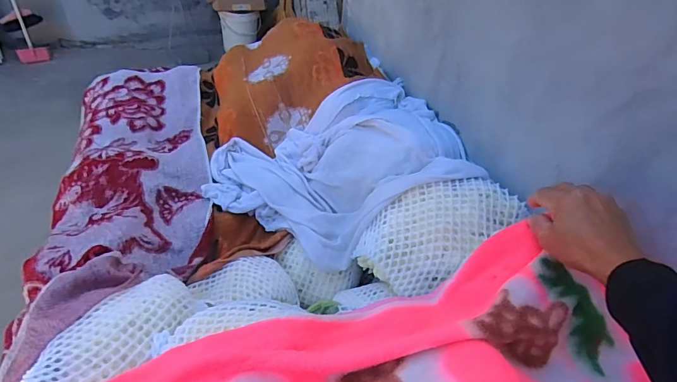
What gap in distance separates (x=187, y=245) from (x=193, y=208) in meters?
0.10

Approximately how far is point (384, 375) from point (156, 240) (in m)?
0.58

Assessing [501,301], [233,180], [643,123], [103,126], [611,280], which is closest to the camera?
[611,280]

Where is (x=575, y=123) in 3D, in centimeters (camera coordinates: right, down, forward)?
(33.5, -9.6, 56.7)

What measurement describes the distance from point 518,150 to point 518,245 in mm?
236

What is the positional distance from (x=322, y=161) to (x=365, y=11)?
56.0 centimetres

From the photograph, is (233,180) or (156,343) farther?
(233,180)

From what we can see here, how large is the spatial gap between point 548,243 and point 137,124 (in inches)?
41.67

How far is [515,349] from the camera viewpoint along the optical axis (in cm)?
42.7

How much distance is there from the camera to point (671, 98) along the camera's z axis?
44.6 centimetres

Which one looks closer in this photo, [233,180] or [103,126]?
[233,180]

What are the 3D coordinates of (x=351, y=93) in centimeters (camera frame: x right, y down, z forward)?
(2.9, -22.1, 90.6)

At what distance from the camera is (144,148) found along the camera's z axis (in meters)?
1.04

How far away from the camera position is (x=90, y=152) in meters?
0.98

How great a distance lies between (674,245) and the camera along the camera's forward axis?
47.5 centimetres

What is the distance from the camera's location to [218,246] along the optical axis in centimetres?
82.8

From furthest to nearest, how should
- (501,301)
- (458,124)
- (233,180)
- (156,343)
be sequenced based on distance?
(233,180) → (458,124) → (156,343) → (501,301)

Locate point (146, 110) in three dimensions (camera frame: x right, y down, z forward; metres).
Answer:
(-0.560, -0.235, 1.171)

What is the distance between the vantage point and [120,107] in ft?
3.78

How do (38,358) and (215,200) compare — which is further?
(215,200)

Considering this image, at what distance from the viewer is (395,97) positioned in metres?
0.93

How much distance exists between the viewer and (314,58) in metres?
1.05

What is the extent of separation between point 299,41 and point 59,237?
754mm
